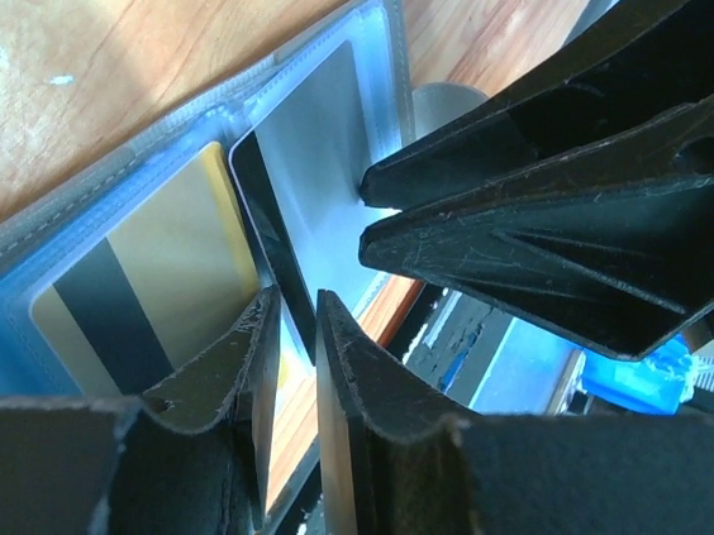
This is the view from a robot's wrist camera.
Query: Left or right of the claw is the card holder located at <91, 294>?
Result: Left
